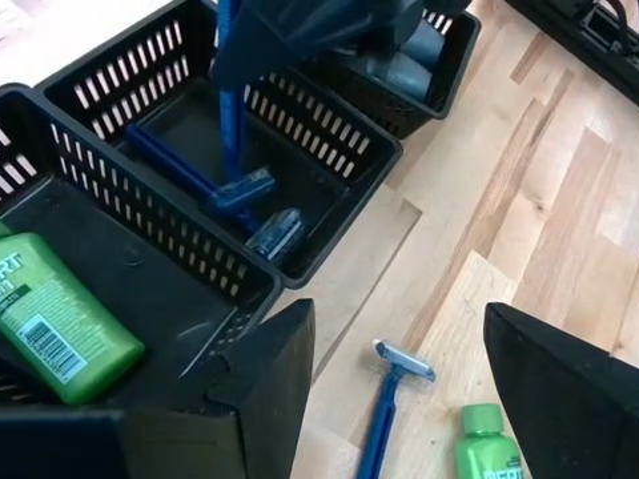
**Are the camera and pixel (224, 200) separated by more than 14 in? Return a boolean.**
false

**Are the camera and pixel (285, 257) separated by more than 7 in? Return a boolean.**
true

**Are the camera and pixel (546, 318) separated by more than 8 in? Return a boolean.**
true

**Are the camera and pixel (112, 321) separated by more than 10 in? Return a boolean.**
false

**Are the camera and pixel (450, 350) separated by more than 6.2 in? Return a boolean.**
true

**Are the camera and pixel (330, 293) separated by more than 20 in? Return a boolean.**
false

